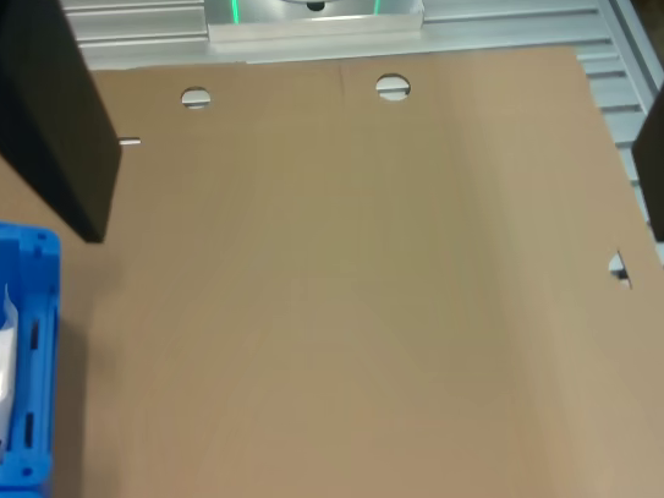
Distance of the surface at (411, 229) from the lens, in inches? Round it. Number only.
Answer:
24
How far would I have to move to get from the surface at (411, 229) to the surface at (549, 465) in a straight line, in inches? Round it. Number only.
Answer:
8
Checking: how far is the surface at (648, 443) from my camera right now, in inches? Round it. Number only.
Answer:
20
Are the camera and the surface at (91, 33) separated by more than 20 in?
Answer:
yes
